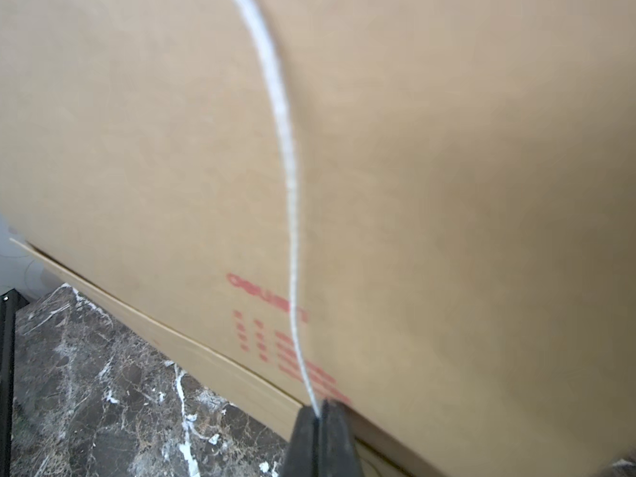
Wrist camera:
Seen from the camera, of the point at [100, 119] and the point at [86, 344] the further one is the point at [86, 344].
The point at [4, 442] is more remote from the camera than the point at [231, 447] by 2.2 inches.
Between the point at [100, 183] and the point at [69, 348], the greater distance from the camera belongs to the point at [69, 348].
